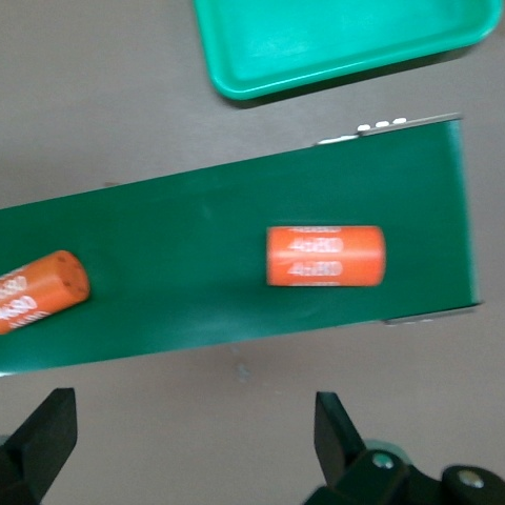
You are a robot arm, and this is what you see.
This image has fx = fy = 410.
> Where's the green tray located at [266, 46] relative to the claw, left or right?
right
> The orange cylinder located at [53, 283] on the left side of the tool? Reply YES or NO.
YES
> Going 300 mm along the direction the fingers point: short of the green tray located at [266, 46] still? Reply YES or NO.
NO
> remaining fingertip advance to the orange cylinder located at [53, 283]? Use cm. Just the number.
16.5
